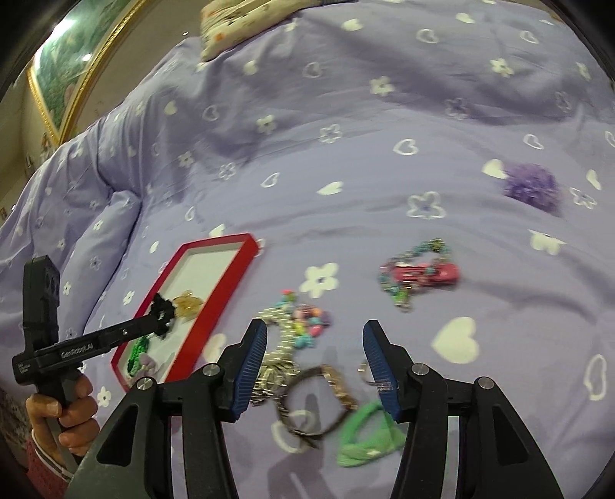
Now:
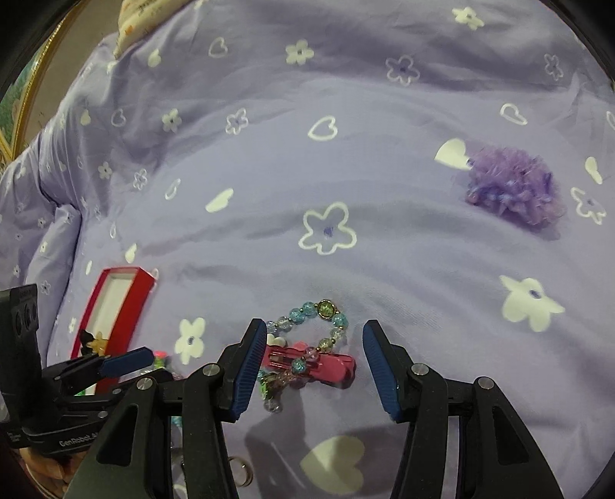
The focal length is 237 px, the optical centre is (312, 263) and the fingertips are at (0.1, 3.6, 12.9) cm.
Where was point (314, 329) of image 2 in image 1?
[430, 257]
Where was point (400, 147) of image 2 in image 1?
[460, 163]
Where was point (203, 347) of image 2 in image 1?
[337, 282]
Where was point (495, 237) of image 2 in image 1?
[525, 212]
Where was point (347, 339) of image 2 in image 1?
[453, 260]
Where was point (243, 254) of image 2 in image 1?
[365, 220]
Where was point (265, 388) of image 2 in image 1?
[401, 295]
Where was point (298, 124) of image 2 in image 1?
[384, 141]
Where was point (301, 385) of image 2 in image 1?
[424, 291]
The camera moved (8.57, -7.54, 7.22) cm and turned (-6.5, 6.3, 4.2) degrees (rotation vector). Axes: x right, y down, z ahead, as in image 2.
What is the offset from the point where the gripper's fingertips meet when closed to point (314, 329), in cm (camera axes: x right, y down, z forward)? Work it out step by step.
In image 1: (430, 257)
Lens distortion: small
Without the rotation = (430, 257) rotated by (6.5, -6.3, -4.2) degrees = (398, 223)
Parallax in y = 223 - 329 = -106 px
Pixels from centre = 223 - 263 = -40 px
Depth = (focal length * move down - pixels from centre * move ahead) / parallax = (237 * (-7.54) - (-40) * 7.22) / (-106) = (-1786.98 - (-288.8)) / (-106) = -1498.18 / (-106) = 14.1 cm
Right of the camera = (x - centre x) * depth / focal length = (314 - 312) * 14.1 / 237 = 0.1 cm
Down from the camera = (y - centre y) * depth / focal length = (329 - 263) * 14.1 / 237 = 3.9 cm
Offset = (right, down, depth) - fingertips = (0.1, 3.9, 14.1) - (0.1, 3.6, 12.9) = (0.0, 0.3, 1.2) cm
Would the fingertips close on that exact spot? maybe
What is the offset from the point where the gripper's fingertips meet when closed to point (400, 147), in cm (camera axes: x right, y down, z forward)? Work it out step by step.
In image 1: (460, 163)
Lens distortion: too large to triangulate
Depth: about 19.5 cm
Right of the camera: about 8.4 cm
Down from the camera: about -11.0 cm
Offset = (right, down, depth) - fingertips = (8.4, -11.0, 19.5) - (0.1, 3.6, 12.9) = (8.3, -14.6, 6.6) cm
Would the fingertips close on that exact spot? no
